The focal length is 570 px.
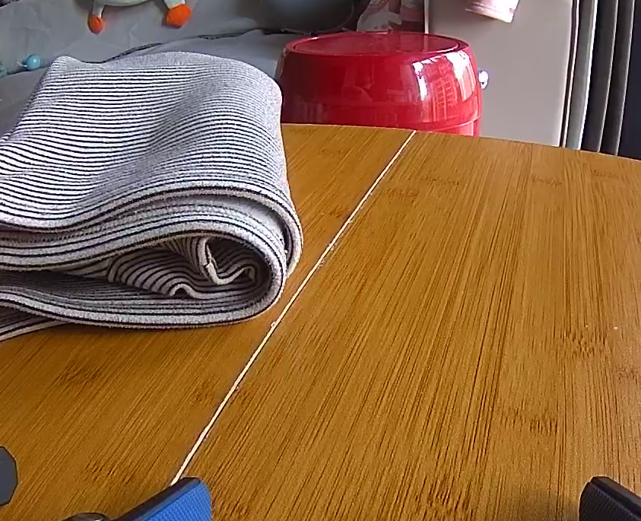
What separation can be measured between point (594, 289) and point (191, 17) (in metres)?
1.609

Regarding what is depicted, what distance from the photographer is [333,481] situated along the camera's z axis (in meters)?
0.158

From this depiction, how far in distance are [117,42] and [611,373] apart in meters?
1.831

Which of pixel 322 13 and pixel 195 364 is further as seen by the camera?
pixel 322 13

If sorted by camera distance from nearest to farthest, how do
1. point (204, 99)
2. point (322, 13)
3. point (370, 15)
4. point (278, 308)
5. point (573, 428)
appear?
point (573, 428) → point (278, 308) → point (204, 99) → point (370, 15) → point (322, 13)

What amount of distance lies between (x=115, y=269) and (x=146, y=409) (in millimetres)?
69

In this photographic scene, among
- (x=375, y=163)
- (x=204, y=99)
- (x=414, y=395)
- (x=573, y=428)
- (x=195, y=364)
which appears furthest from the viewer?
(x=375, y=163)

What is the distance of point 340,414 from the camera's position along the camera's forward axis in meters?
0.182

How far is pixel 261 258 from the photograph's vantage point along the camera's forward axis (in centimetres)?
22.4

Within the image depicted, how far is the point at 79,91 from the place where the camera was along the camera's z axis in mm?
297

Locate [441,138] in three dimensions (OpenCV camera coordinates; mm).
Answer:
(87, -92, 410)

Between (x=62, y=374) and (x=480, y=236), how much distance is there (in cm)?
20.5

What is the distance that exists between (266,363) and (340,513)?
0.237 ft

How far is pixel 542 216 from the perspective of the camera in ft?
0.959

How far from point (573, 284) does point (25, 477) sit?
23.5 centimetres

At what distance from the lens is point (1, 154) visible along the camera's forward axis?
23.8 centimetres

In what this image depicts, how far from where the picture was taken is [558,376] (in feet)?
0.613

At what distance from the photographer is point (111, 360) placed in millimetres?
218

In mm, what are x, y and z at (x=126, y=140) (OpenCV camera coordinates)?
(-99, -63, 275)

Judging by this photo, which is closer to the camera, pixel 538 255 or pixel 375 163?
pixel 538 255

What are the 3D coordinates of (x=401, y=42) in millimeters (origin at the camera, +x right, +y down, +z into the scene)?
(94, -275, 671)

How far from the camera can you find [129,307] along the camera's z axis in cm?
23.1
